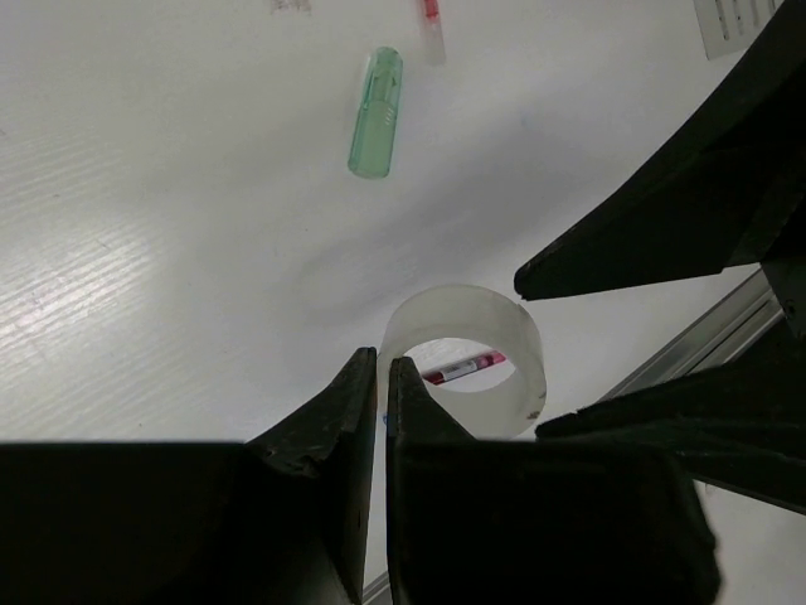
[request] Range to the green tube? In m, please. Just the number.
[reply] 0.323
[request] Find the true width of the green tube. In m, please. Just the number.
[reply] 0.026
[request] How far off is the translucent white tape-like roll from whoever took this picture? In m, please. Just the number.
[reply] 0.139
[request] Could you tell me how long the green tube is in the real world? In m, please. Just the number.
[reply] 0.086
